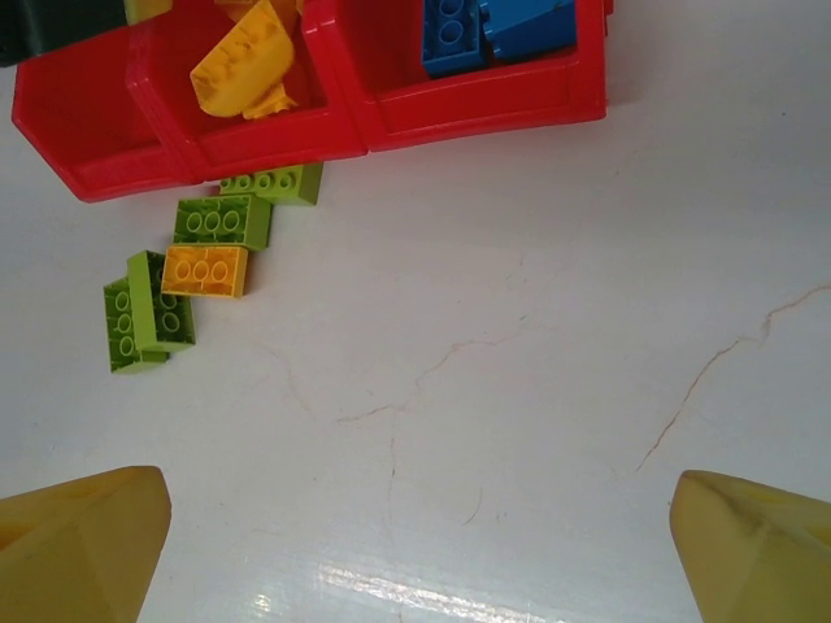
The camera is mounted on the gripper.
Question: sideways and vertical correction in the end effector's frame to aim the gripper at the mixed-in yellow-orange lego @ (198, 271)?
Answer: Left: 14.1 cm / down: 5.1 cm

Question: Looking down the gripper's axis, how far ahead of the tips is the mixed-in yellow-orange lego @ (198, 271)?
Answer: 23.1 cm

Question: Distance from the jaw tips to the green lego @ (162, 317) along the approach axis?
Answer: 22.2 cm

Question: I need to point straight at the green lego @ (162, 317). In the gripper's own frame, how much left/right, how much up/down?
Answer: Left: 16.6 cm / down: 7.9 cm

